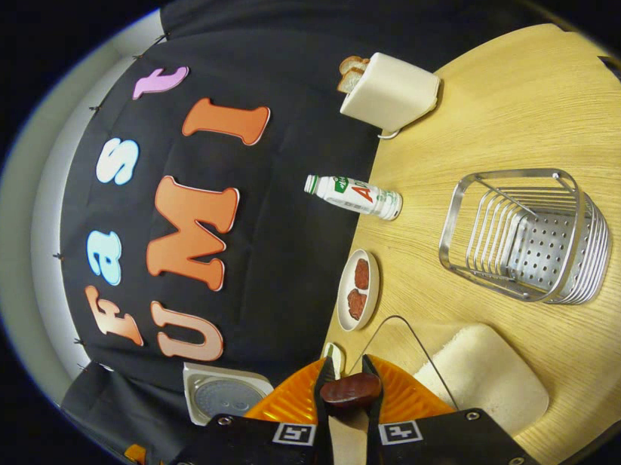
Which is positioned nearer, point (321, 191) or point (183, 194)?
point (321, 191)

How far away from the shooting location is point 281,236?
2.509 feet

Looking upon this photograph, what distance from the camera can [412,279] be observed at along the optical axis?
0.349 meters

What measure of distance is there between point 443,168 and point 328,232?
495 mm

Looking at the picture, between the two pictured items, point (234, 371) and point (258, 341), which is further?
point (258, 341)

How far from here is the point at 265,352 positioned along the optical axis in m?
0.827

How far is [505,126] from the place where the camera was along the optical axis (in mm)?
182

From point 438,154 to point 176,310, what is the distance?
96.6 cm

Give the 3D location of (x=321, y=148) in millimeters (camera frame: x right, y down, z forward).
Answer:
(27, -309, 735)

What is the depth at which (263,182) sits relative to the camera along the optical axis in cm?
73.5

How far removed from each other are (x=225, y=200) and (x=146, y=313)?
0.624m

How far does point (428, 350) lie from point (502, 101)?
0.391m

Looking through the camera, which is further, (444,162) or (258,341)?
(258,341)

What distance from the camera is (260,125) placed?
705 mm

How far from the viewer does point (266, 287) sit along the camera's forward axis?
30.88 inches

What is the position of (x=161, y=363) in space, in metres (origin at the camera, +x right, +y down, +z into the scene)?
(-0.745, 0.663, 0.803)

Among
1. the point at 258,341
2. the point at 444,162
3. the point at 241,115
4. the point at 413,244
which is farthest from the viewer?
the point at 258,341

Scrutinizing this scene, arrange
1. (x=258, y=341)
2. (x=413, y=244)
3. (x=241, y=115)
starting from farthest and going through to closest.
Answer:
(x=258, y=341), (x=241, y=115), (x=413, y=244)

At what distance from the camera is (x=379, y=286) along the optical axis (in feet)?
1.473

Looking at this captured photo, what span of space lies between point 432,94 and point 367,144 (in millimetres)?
428

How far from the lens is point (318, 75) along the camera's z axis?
687mm

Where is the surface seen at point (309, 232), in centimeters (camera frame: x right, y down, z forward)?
(-0.3, 0.0, 77.1)

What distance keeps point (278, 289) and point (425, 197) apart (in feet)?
1.962
